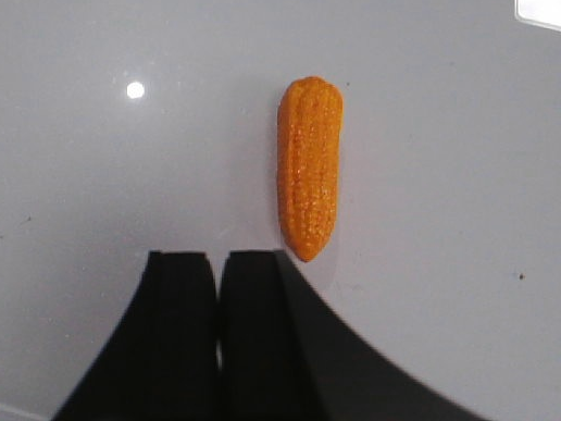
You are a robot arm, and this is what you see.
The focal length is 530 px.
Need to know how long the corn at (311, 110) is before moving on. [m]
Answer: around 0.132 m
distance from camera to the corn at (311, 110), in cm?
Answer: around 38.0 cm
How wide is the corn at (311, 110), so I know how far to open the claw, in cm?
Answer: around 4.1 cm
